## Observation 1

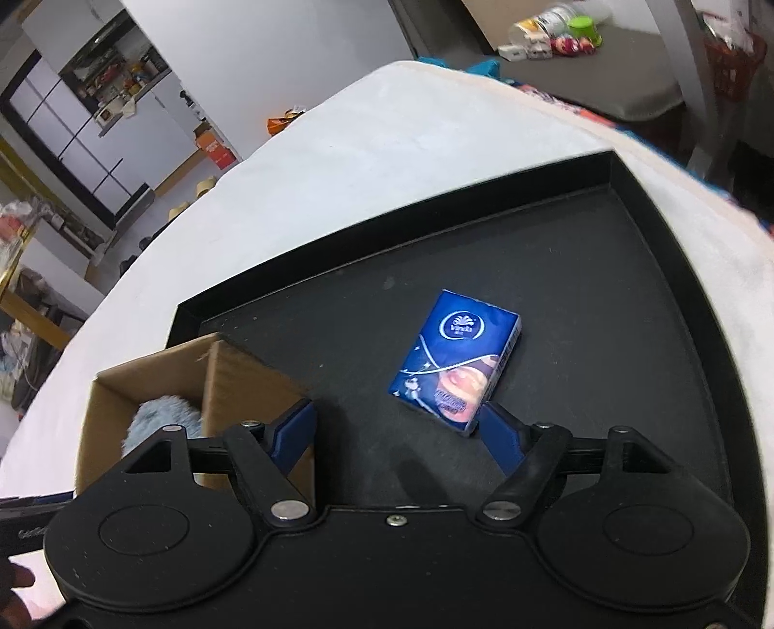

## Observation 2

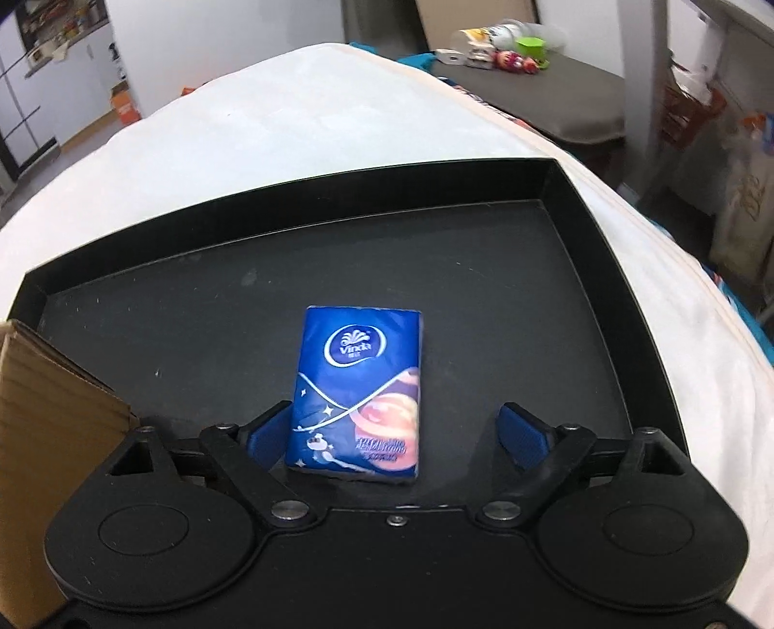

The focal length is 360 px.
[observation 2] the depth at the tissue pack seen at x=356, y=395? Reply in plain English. The z-distance from the camera to the tissue pack seen at x=356, y=395 is 4.5 inches.
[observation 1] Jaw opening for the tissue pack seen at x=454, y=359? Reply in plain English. The true width of the tissue pack seen at x=454, y=359 is 1.8 inches.
